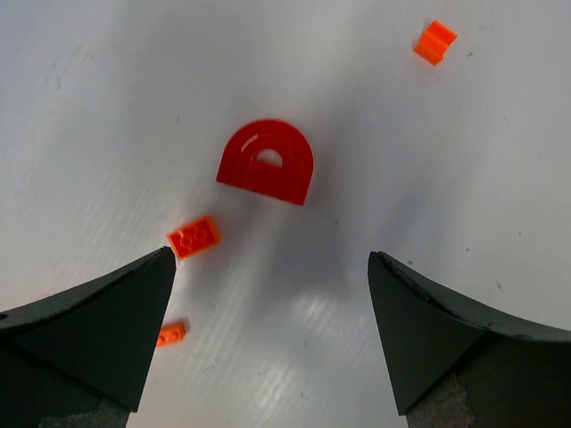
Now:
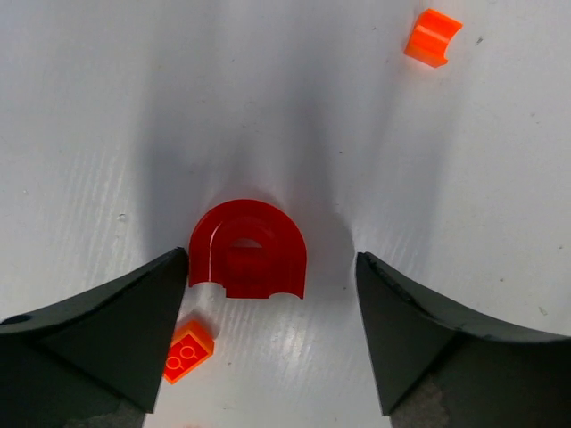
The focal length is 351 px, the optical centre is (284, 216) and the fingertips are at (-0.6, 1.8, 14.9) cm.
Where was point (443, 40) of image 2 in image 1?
[443, 45]
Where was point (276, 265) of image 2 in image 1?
[287, 175]
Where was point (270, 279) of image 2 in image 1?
[280, 186]
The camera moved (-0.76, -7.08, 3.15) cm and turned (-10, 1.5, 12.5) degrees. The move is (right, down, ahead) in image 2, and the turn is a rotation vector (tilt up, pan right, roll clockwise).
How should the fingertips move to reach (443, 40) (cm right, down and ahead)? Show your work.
In image 1: (443, 45)
Lens distortion: small
With the camera's turn undone = (443, 45) rotated by (10, -1.5, -12.5) degrees = (398, -70)
Disparity in y = -70 - 40 = -110 px
Pixels from centre = -70 - 216 = -286 px
Depth = (focal length × move down - pixels from centre × move ahead) / disparity = (351 × (-7.08) - (-286) × 3.15) / (-110) = (-2485.08 - (-900.9)) / (-110) = -1584.18 / (-110) = 14.4 cm
Right of the camera ≈ 6.7 cm
Down from the camera ≈ -7.3 cm
From the fingertips = (right, down, depth) - fingertips = (6.7, -7.3, 14.4) - (-0.6, 1.8, 14.9) = (7.3, -9.1, -0.5) cm
Between the fingers? no
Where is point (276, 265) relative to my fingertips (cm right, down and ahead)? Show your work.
In image 1: (287, 175)
Lens distortion: small
With the camera's turn undone = (287, 175) rotated by (10, -1.5, -12.5) degrees = (262, 113)
Disparity in y = 113 - 265 = -152 px
Pixels from centre = 113 - 216 = -103 px
Depth = (focal length × move down - pixels from centre × move ahead) / disparity = (351 × (-7.08) - (-103) × 3.15) / (-152) = (-2485.08 - (-324.45)) / (-152) = -2160.63 / (-152) = 14.2 cm
Right of the camera = (x - centre x) × depth / focal length = (276 - 284) × 14.2 / 351 = -0.3 cm
Down from the camera = (y - centre y) × depth / focal length = (265 - 216) × 14.2 / 351 = 2.0 cm
From the fingertips = (right, down, depth) - fingertips = (-0.3, 2.0, 14.2) - (-0.6, 1.8, 14.9) = (0.3, 0.2, -0.7) cm
Between the fingers? yes
